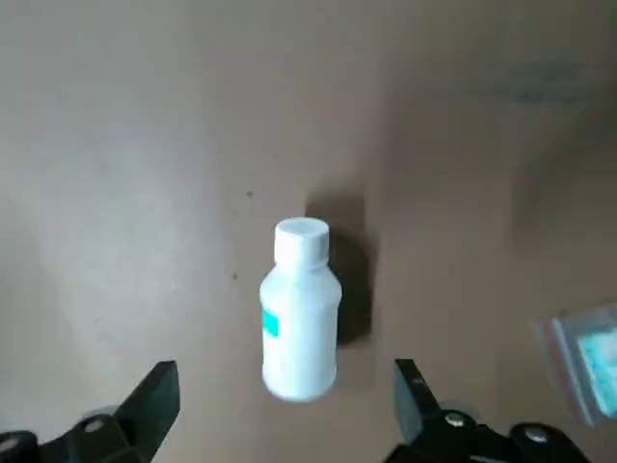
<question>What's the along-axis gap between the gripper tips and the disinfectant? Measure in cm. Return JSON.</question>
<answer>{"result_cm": 4.4}</answer>
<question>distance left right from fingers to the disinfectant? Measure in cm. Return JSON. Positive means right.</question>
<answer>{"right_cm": 0.4}</answer>
